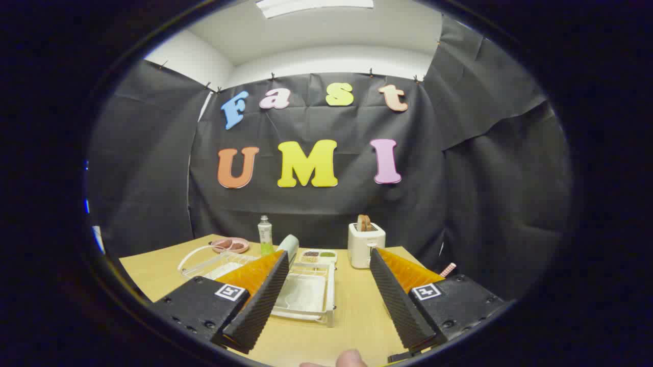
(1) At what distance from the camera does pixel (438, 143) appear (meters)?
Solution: 0.91
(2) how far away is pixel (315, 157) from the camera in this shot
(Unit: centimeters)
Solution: 97
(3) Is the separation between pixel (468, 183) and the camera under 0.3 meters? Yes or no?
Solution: No
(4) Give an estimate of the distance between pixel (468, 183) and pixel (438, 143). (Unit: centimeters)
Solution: 39
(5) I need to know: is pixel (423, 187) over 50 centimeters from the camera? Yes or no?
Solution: Yes
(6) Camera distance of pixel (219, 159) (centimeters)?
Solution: 94
